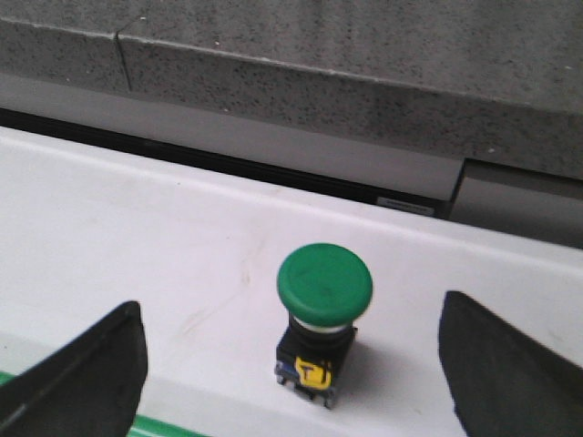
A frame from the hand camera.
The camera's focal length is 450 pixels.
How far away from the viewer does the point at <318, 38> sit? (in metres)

0.284 metres.

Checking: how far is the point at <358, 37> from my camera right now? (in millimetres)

286 millimetres.

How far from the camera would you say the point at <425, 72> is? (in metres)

0.255 metres.

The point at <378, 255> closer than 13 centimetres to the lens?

No.

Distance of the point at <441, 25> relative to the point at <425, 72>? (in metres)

0.071 metres.

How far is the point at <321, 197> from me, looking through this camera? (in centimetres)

31.9 centimetres.

